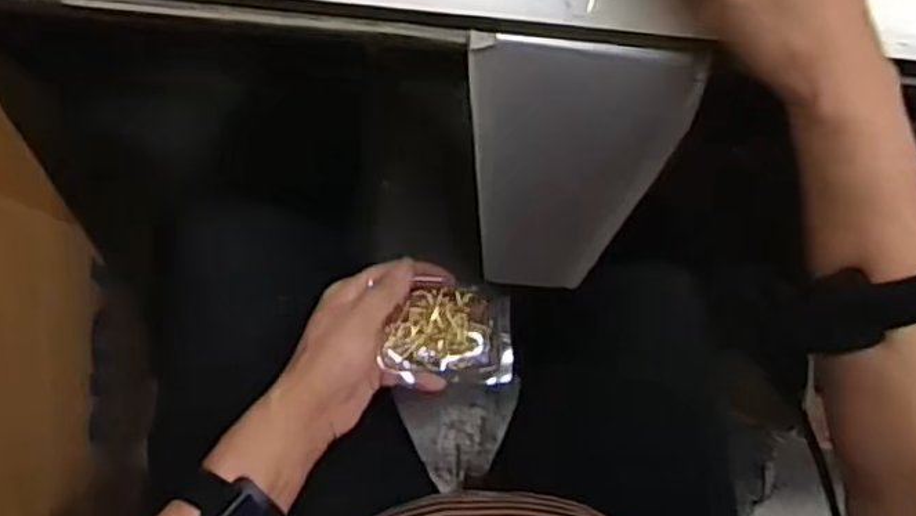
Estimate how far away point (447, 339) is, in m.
0.527
